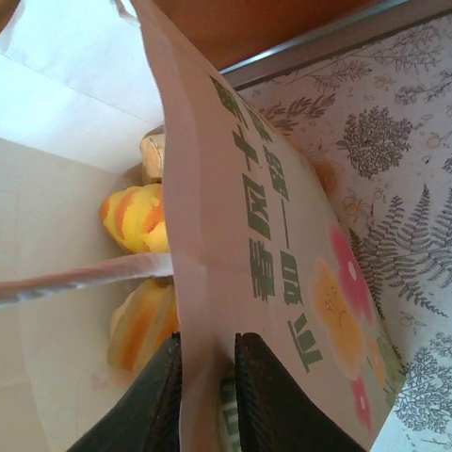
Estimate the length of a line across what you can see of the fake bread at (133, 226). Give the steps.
Physical size ≈ 4.0 cm
Edges: (129, 188), (136, 252)
Apparent size = √((136 − 129)² + (252 − 188)²) = 64 px
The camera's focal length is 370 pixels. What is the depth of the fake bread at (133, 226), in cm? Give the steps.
Distance = focal length × physical size / apparent size = 370 × 4.0 / 64 = 23.1 cm
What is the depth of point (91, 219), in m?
0.243
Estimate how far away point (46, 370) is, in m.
0.201
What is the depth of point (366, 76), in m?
0.327
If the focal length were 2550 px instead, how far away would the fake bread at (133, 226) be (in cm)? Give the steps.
Distance = focal length × physical size / apparent size = 2550 × 4.0 / 64 = 159.4 cm
